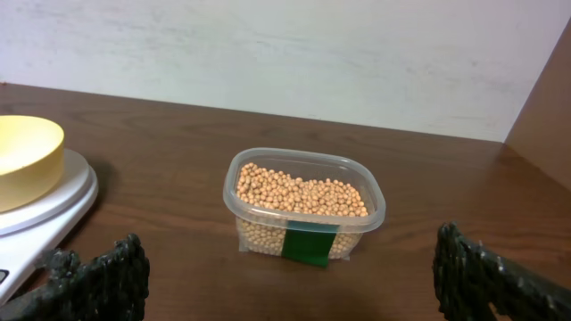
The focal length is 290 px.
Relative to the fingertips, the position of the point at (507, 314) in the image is lower.
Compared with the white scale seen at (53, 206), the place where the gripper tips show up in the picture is lower.
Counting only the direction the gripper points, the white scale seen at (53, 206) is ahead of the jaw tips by 15.5 cm.
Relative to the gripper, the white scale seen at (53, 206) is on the left.
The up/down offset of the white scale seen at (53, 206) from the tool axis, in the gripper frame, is 8.2 cm down.
